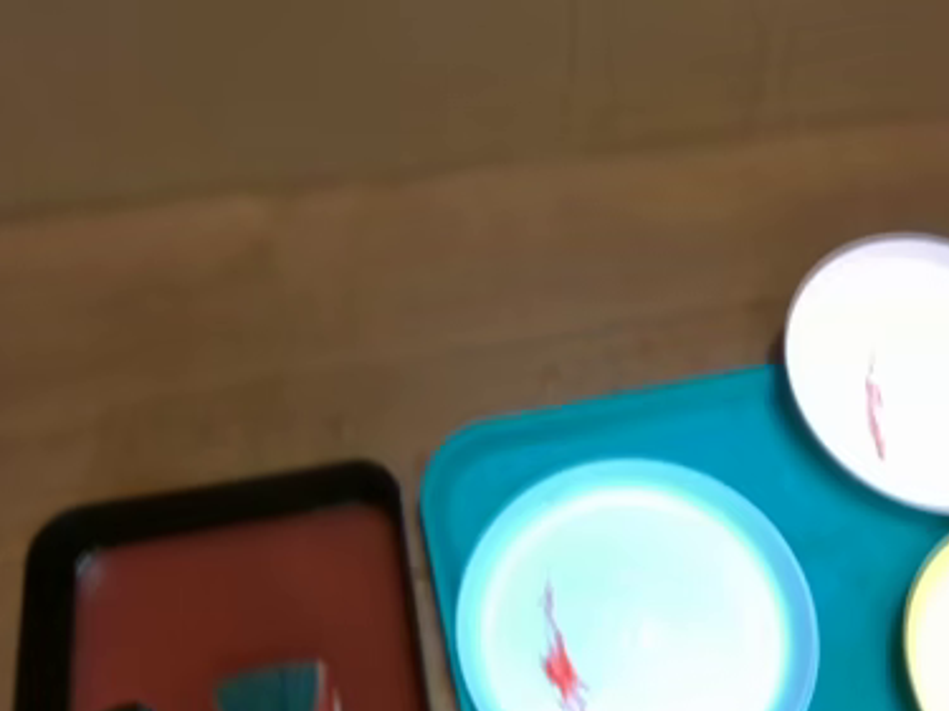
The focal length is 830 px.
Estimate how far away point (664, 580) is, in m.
0.455
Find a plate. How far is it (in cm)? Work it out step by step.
Pixel: (638, 646)
Endpoints: (456, 637), (816, 637)
Size in pixels = 816 - 456 = 360 px
Physical size ≈ 18.7 cm
Depth = focal length × physical size / size in pixels = 830 × 18.7 / 360 = 43.1 cm
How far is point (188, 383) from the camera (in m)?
0.507
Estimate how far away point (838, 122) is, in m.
0.656
